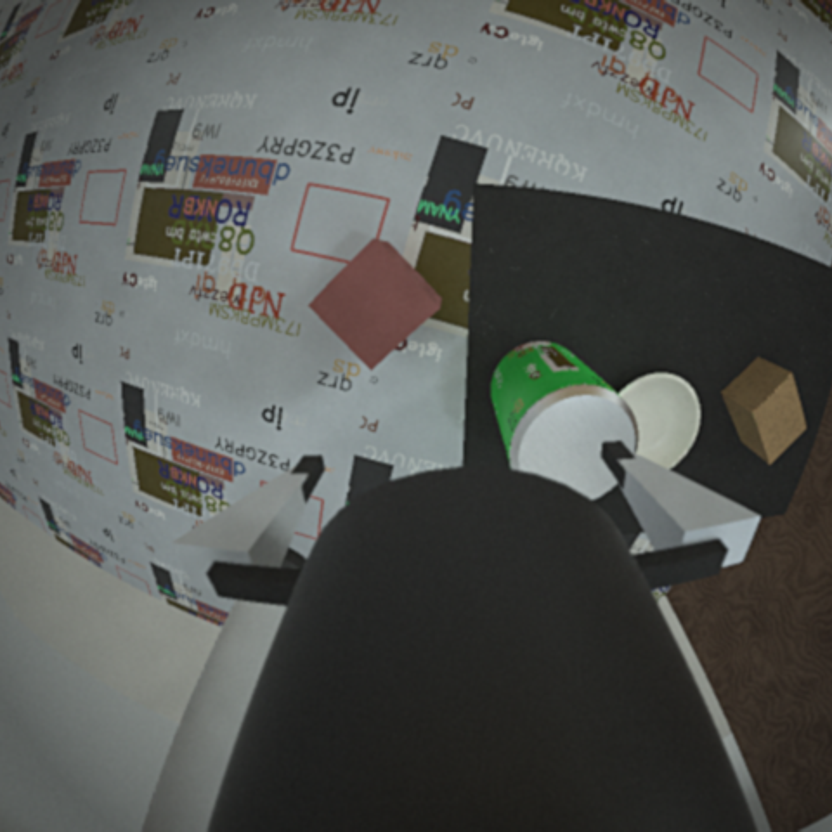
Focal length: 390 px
The Euclidean distance from the gripper fingertips to the box near (765, 408) is 283 millimetres.
The TCP must translate sideways to align with the can, by 49 millimetres to the right.
In its own frame, the gripper should go toward the cube near (375, 302) by 49 millimetres to the left and 46 millimetres up.
Out of pixel (496, 299) and the bowl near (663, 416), the TCP is closer to pixel (496, 299).
The separation between the fingertips and pixel (193, 489) measures 346 millimetres.
Counting only the direction the gripper points, the cube near (375, 302) is ahead of the jaw tips by 105 millimetres.
The along-axis distance from the fingertips to the can works out to 53 millimetres.
